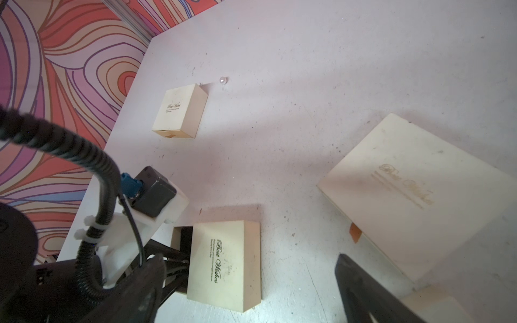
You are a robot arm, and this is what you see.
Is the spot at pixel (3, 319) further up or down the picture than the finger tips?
Down
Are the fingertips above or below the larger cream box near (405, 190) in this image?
Below
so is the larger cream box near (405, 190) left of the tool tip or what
No
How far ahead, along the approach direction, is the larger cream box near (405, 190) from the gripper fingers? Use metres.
0.057 meters
